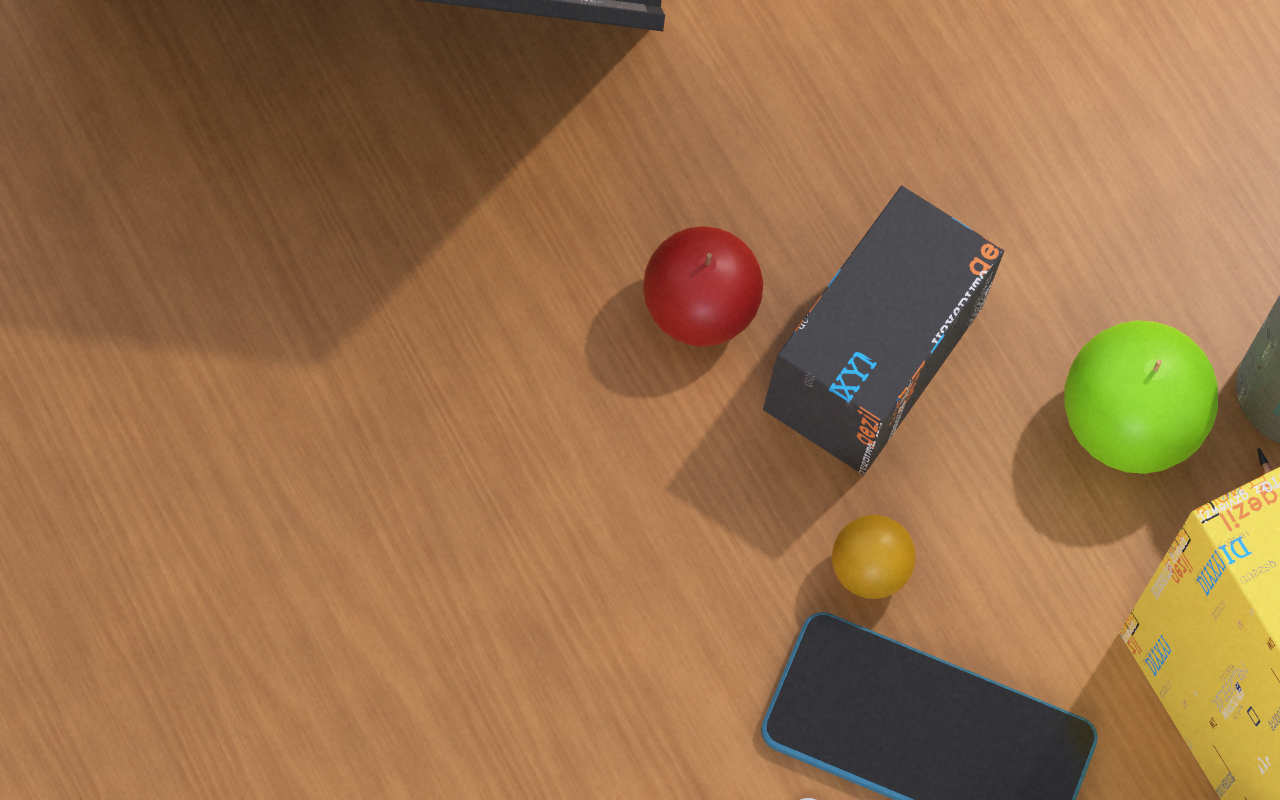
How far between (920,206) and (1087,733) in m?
0.283

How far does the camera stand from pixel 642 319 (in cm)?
186.7

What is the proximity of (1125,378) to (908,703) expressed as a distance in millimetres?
199

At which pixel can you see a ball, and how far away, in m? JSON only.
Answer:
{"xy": [873, 556], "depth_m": 1.780}

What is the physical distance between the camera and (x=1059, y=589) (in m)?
1.824

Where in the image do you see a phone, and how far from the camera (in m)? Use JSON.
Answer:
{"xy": [919, 722], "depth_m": 1.783}

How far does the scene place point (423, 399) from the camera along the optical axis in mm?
1841

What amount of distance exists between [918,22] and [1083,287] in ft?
0.587

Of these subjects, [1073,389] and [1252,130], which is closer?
[1073,389]

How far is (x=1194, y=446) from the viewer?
1813 millimetres

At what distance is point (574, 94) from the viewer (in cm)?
191.5

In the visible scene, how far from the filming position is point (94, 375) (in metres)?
1.834

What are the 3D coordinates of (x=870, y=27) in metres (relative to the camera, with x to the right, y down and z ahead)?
(0.127, -0.205, 1.943)

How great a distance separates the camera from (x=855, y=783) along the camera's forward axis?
1775mm

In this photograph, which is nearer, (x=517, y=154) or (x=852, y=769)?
(x=852, y=769)

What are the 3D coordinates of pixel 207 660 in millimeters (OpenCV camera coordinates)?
(-218, 131, 1779)

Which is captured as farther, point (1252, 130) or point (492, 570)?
point (1252, 130)

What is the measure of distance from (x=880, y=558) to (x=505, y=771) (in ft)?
0.712

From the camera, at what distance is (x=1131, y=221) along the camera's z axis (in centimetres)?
190.8
